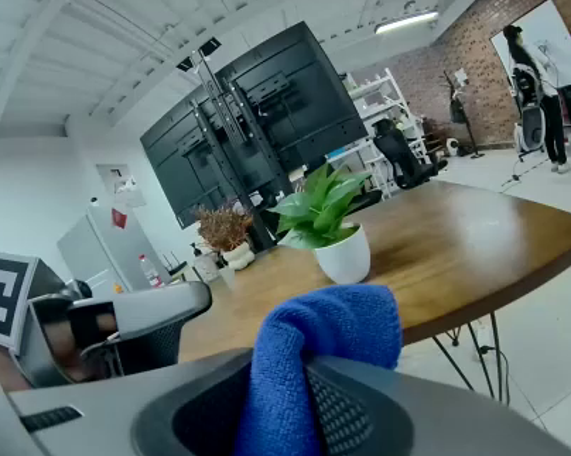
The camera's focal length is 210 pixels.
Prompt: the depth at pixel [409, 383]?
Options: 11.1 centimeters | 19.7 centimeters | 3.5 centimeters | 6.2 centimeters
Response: 6.2 centimeters

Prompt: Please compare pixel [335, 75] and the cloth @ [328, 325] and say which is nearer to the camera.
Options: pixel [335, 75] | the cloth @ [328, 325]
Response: the cloth @ [328, 325]

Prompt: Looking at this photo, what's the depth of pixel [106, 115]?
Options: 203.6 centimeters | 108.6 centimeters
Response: 203.6 centimeters

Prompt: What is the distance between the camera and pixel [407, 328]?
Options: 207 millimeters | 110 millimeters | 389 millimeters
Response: 207 millimeters

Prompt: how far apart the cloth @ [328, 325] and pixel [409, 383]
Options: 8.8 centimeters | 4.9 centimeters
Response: 4.9 centimeters

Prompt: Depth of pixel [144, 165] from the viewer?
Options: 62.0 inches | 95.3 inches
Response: 95.3 inches

